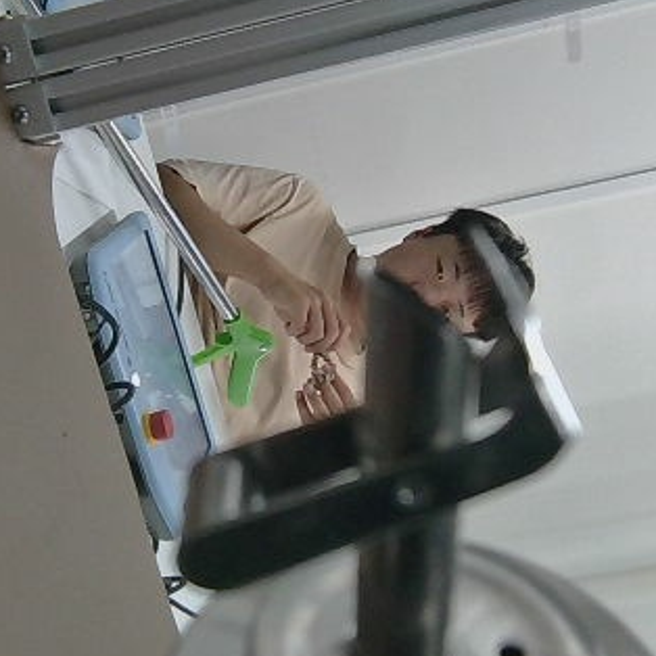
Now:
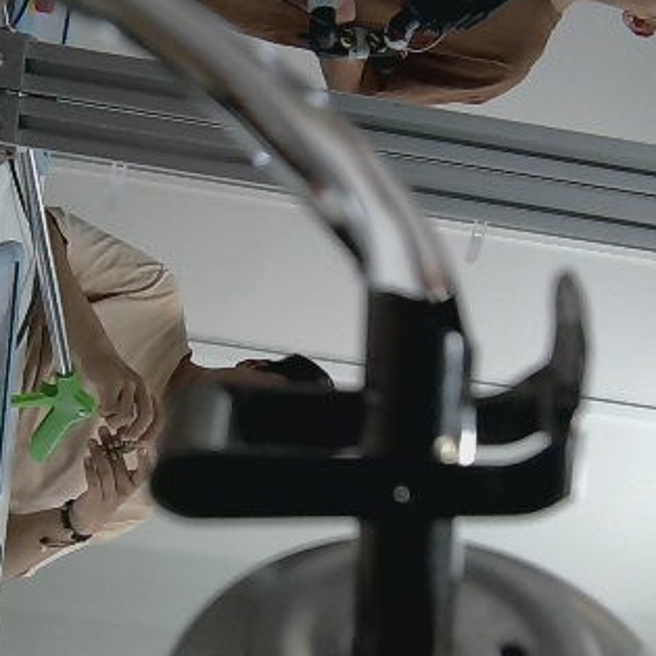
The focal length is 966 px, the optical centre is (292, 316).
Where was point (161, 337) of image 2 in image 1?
[321, 243]
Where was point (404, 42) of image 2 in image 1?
out of view
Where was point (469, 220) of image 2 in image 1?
[553, 16]
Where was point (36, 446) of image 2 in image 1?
[235, 393]
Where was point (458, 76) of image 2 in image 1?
out of view
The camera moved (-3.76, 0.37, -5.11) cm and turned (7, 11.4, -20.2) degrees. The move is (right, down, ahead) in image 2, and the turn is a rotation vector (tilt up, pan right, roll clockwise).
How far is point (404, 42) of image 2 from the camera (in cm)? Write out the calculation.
Same point in image 1: out of view, so can't triangulate
Estimated depth: about 126.4 cm
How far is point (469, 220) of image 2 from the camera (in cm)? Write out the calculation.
Same point in image 1: (553, 16)
Lens distortion: small
Corrected for the turn = (553, 16) rotated by (-7, -11.4, 20.2) degrees = (416, 217)
Shift in x = 416 - 469 = -53 px
Pixels from centre = 416 - 292 = 124 px
Depth = (focal length * move right - pixels from centre * move ahead) / shift = (966 * (-3.76) - 124 * (-5.11)) / (-53) = (-3632.16 - (-633.64)) / (-53) = -2998.52 / (-53) = 56.6 cm
